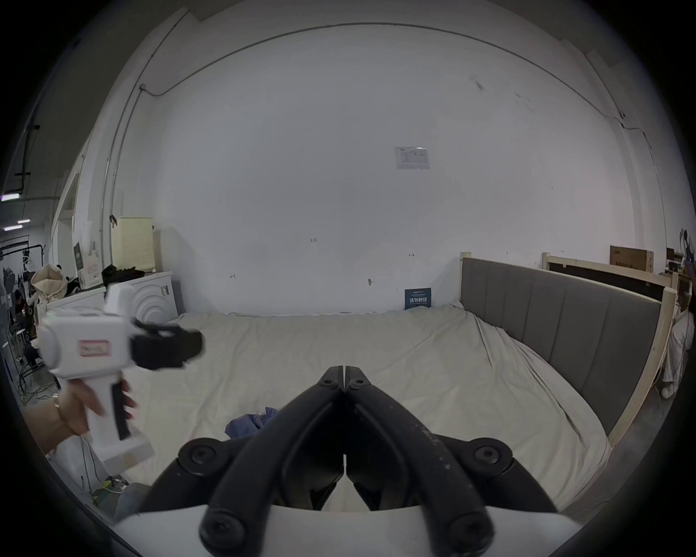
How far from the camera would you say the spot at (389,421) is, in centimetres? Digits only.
6.0
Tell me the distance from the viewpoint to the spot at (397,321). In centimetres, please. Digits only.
103.7
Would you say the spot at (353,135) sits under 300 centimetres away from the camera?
Yes
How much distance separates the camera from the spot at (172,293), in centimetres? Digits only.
127.0
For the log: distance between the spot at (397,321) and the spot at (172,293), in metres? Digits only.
1.701
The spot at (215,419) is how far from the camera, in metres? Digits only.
0.380
